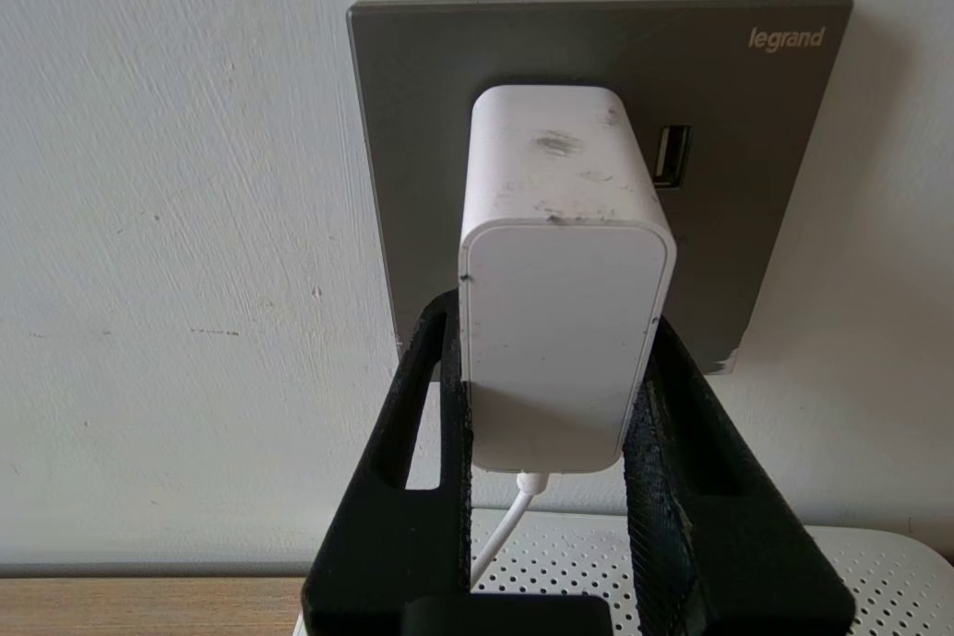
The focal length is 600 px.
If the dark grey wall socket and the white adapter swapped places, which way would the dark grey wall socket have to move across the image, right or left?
Left.

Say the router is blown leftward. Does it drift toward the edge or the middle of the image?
The middle.

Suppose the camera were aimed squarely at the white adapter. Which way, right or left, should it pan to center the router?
Right.

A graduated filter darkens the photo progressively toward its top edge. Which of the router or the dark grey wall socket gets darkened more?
The dark grey wall socket.

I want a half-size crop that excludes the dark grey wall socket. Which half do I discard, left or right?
Right.

